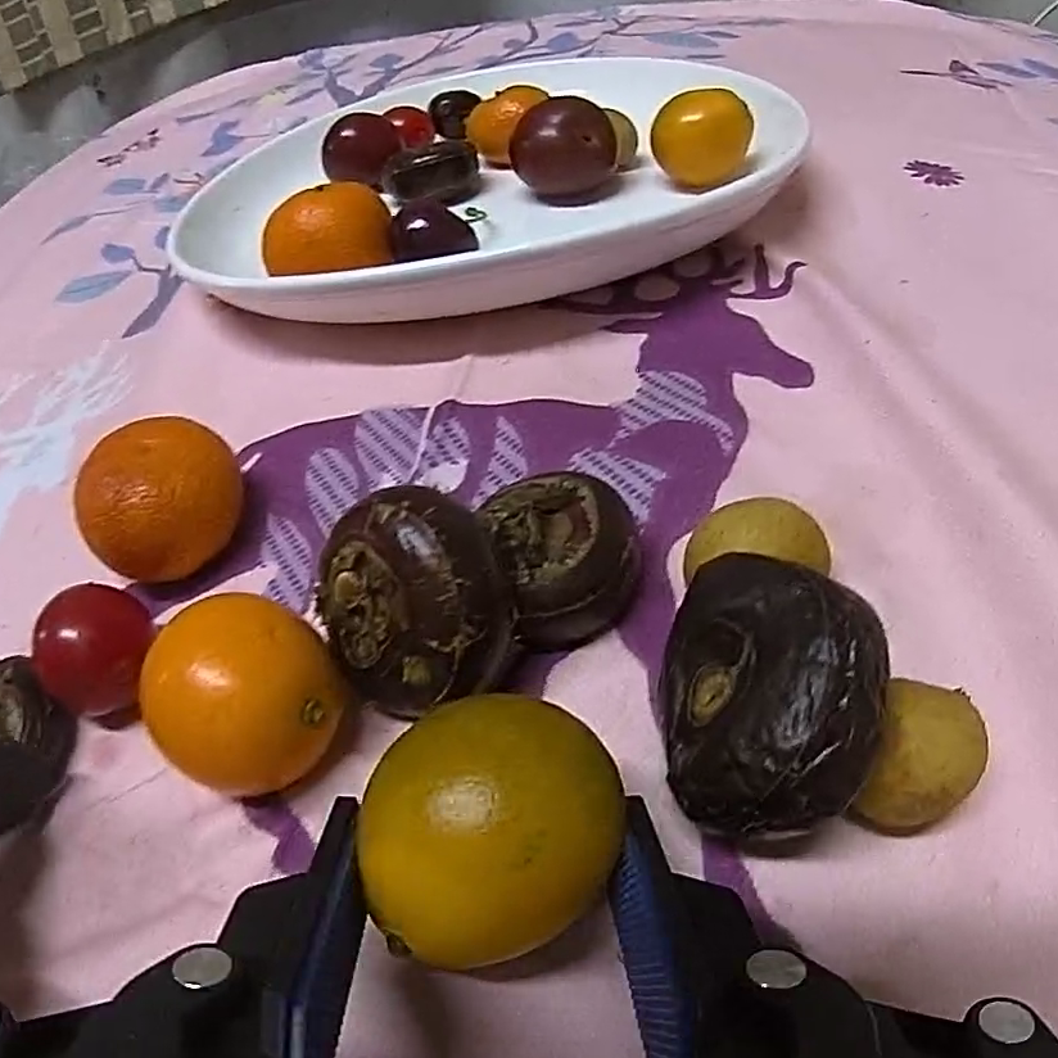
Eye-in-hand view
The breadth of the yellow-green citrus fruit is about 1.5 inches.
The camera is separated from the yellow-green citrus fruit by 3.8 inches.
